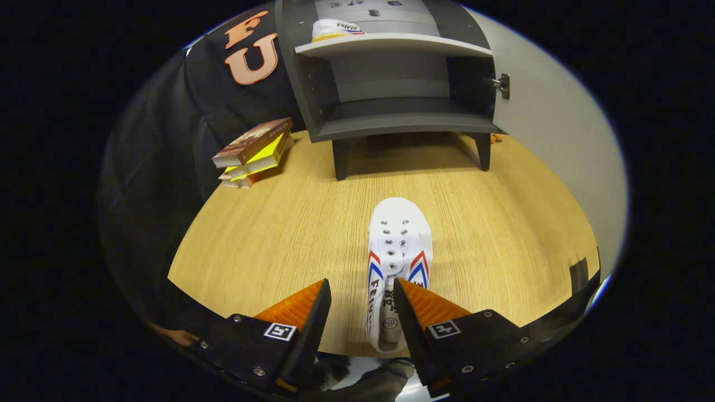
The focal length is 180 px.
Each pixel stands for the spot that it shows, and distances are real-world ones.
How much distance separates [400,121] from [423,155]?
157 mm

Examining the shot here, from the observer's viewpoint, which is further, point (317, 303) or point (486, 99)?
point (486, 99)

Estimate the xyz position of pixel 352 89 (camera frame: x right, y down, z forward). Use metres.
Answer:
(-0.028, -0.397, 0.426)

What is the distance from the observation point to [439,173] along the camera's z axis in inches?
14.12

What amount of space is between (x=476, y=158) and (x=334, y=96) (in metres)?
0.408

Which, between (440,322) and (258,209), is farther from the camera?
(258,209)

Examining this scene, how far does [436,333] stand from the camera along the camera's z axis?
0.197 ft

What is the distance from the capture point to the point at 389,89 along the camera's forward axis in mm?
422

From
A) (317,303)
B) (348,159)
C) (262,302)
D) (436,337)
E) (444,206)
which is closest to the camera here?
(436,337)

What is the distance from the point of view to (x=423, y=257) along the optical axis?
19.3cm

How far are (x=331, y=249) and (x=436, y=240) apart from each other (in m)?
0.162

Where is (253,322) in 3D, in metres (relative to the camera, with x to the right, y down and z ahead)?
(-0.057, 0.069, 0.064)

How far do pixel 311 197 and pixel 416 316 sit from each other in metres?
0.323

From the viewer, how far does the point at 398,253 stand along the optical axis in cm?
20.1

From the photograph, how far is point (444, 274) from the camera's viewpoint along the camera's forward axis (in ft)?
0.715

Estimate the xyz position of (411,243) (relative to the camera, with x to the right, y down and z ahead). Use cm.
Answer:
(5.8, 4.8, 20.8)

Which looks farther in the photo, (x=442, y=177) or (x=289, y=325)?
(x=442, y=177)

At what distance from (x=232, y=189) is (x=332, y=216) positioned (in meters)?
0.368

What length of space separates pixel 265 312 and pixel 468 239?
279 mm

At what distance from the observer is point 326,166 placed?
0.435m

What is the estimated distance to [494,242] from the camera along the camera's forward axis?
0.232m

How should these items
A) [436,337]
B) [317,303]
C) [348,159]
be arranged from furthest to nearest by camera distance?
[348,159] → [317,303] → [436,337]

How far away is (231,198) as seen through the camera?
416 millimetres
